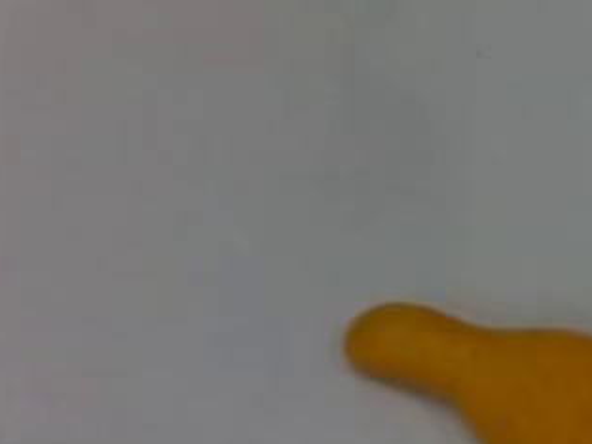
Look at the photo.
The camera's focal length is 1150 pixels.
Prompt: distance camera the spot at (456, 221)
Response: 25.0 cm

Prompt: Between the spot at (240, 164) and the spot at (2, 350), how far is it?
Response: 6.5 cm

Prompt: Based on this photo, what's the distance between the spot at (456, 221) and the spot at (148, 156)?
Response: 7.2 cm

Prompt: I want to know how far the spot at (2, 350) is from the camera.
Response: 24.9 cm

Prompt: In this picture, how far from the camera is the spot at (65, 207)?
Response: 26.3 cm

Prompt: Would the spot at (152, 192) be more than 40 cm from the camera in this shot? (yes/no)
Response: no

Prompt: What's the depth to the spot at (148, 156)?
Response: 26.7 cm

